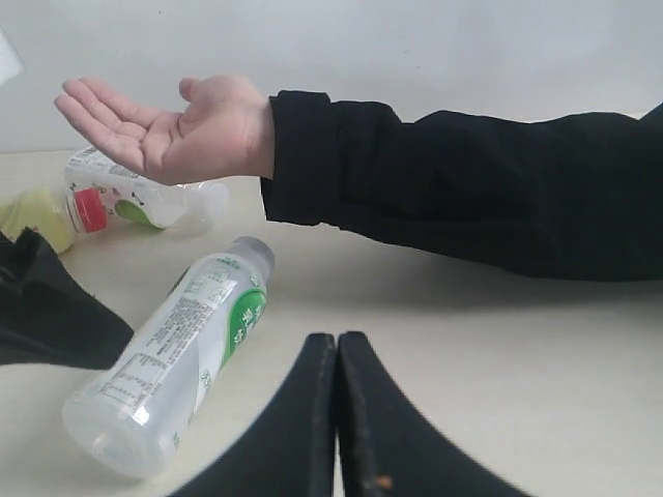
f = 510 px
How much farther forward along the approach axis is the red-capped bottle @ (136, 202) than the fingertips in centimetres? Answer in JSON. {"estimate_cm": 33.9}
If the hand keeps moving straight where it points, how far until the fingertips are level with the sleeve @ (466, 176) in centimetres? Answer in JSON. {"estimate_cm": 19.6}
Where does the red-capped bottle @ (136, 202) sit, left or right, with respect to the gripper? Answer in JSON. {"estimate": "left"}
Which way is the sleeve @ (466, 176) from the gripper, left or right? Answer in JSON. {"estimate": "right"}
